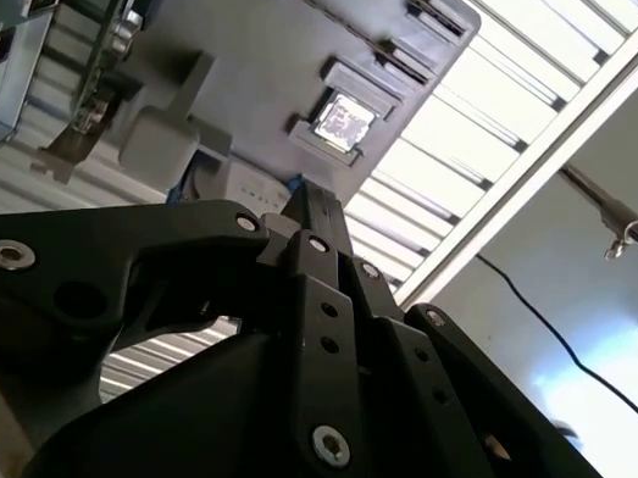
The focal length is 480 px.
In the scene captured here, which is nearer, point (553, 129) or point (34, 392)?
point (34, 392)

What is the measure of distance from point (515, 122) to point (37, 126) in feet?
1.178

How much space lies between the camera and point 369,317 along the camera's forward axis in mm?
105

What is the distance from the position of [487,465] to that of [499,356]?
1846 mm

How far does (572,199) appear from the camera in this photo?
141.0cm

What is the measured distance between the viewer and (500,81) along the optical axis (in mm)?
352

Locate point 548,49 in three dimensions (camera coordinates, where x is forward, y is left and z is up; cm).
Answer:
(34.2, -16.1, 13.4)

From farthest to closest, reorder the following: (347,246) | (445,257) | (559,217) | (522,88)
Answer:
(559,217)
(445,257)
(522,88)
(347,246)

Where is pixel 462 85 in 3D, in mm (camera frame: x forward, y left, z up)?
(351, -104, 111)

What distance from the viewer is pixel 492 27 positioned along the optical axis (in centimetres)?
33.0

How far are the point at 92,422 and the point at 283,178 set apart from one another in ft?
1.063

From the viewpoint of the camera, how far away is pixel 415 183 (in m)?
0.394

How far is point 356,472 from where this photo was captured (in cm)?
6.2

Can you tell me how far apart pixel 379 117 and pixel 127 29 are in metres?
0.176

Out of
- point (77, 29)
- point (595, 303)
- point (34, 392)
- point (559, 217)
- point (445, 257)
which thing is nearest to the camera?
point (34, 392)

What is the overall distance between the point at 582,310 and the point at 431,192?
1.540 m

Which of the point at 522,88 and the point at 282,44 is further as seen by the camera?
the point at 522,88

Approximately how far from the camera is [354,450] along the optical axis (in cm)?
6.4

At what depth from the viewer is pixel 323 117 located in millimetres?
338

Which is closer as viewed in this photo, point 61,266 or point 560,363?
point 61,266

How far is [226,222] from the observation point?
0.106 meters

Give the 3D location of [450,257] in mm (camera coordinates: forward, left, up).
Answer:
(441, -118, -17)

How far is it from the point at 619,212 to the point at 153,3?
1.742 feet
